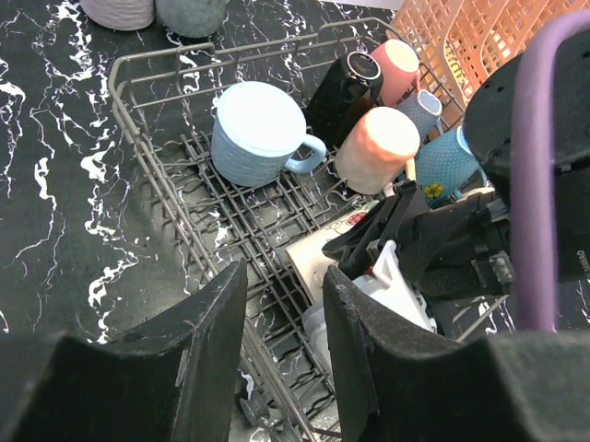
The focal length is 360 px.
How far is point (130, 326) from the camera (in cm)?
35.8
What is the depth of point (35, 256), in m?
0.358
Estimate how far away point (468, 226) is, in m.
0.190
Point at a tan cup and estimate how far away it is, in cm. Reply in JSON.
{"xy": [396, 57], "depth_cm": 49.6}
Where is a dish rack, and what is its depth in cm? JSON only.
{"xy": [219, 223], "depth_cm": 43.4}
